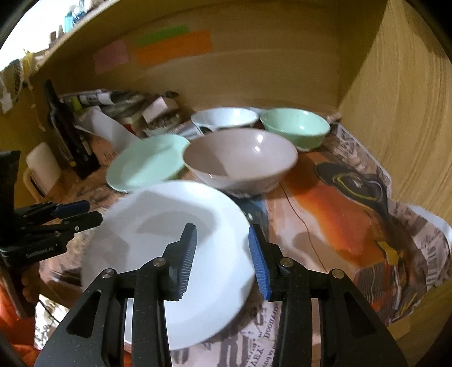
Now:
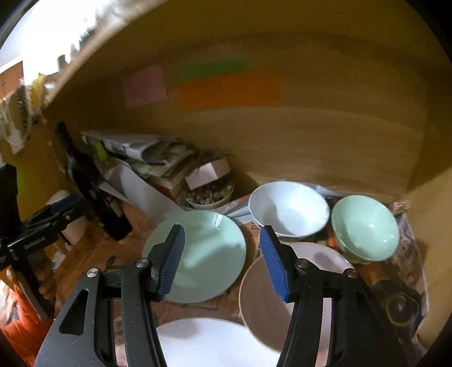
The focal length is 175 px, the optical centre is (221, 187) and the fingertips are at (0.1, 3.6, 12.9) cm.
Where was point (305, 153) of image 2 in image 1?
[233, 82]
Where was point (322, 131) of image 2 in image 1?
[244, 64]
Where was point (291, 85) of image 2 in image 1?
[219, 37]
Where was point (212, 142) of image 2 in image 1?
[162, 87]
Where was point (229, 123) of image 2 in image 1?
[174, 70]
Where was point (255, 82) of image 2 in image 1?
[192, 39]
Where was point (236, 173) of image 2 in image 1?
[183, 109]
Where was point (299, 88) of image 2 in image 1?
[225, 37]
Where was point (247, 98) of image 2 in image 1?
[187, 51]
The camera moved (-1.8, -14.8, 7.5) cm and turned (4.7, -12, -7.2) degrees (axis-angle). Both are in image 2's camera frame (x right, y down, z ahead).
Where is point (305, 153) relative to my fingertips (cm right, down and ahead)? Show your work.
Match in image 1: (233, 82)
Lens distortion: too large to triangulate
Depth ≈ 29.1 cm
Right of the camera ≈ 15.5 cm
Down from the camera ≈ -6.3 cm
Offset = (right, down, depth) − fingertips = (15.5, -6.3, 29.1) − (0.1, 3.6, 12.9) = (15.4, -9.9, 16.2) cm
Between the fingers? no
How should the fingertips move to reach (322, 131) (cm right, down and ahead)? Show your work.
Match in image 1: (244, 64)
Lens distortion: too large to triangulate
Depth ≈ 25.3 cm
Right of the camera ≈ 17.4 cm
Down from the camera ≈ -9.7 cm
Offset = (right, down, depth) − fingertips = (17.4, -9.7, 25.3) − (0.1, 3.6, 12.9) = (17.3, -13.3, 12.4) cm
Between the fingers? no
